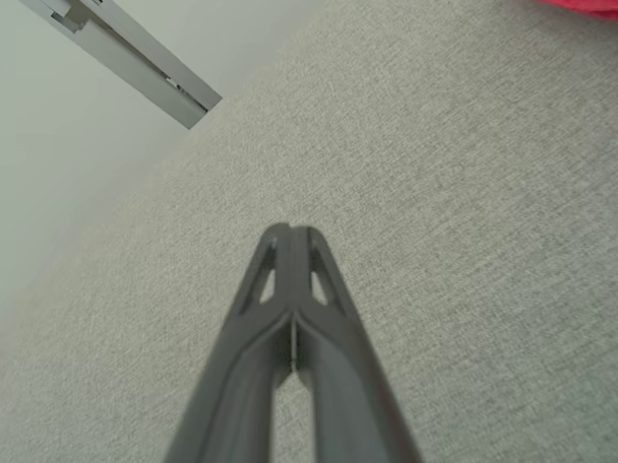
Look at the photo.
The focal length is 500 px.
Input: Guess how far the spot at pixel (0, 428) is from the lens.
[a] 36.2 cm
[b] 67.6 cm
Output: [a] 36.2 cm
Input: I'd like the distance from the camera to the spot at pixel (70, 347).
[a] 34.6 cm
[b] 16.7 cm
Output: [a] 34.6 cm
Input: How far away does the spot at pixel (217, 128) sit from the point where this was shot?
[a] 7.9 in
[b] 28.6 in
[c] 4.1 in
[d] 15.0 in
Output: [d] 15.0 in
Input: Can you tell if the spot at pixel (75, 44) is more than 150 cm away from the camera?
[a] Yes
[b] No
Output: [b] No
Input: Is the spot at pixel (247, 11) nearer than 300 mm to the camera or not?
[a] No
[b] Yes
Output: [a] No
